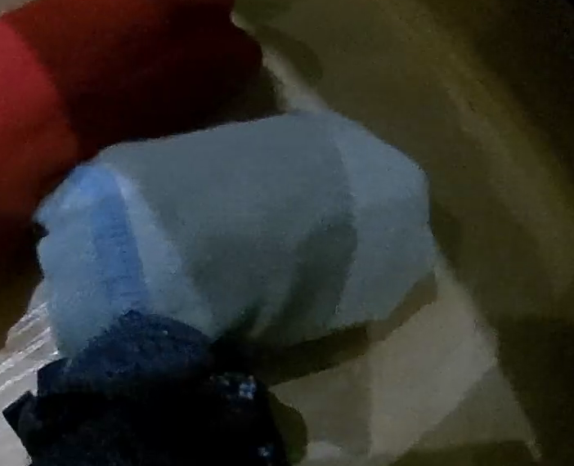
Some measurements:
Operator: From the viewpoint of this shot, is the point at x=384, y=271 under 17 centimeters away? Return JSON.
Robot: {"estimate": true}
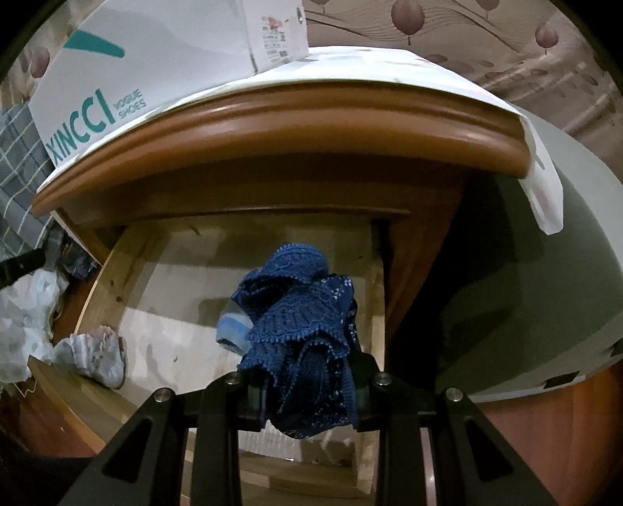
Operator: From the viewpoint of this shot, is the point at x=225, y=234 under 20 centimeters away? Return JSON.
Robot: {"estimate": false}
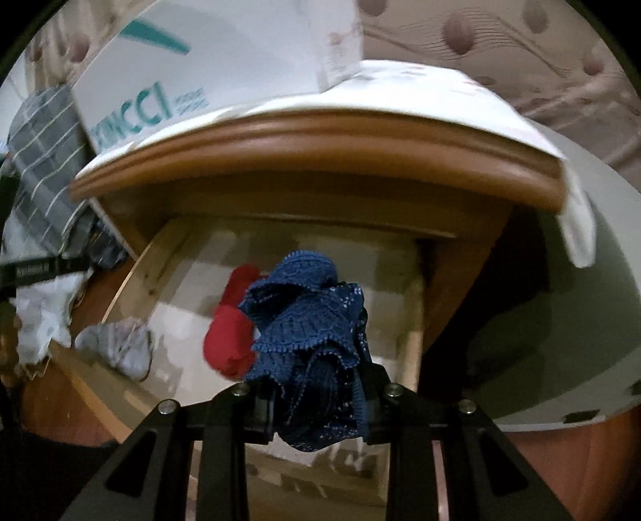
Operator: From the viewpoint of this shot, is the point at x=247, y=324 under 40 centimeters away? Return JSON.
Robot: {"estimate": true}
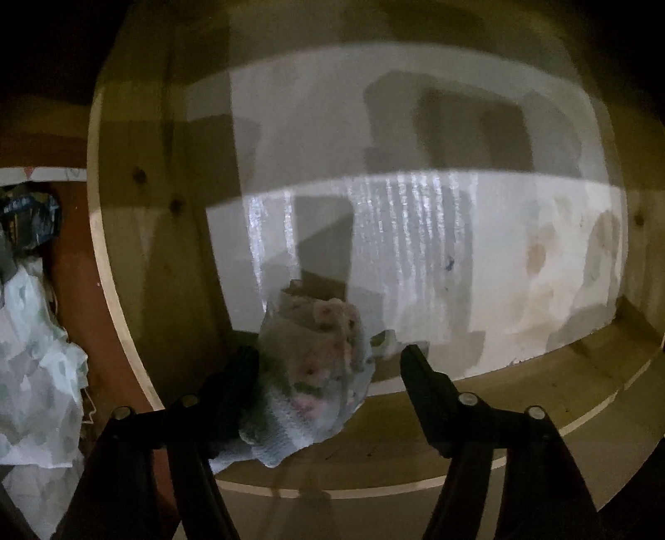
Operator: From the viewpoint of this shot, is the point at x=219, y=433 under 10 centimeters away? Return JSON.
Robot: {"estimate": true}
